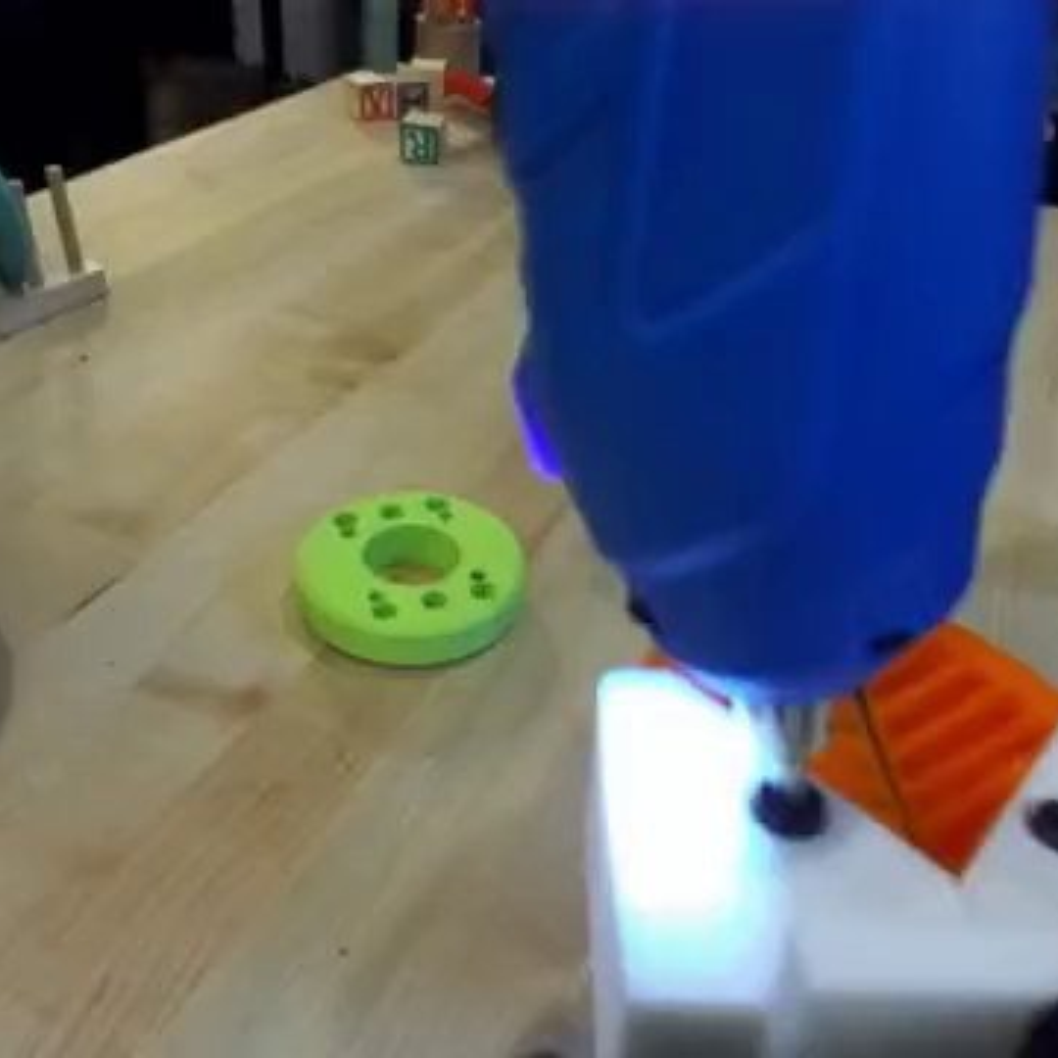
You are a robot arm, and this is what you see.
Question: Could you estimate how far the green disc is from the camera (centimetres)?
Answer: around 43.1 centimetres

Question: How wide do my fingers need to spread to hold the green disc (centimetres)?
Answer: around 8.5 centimetres

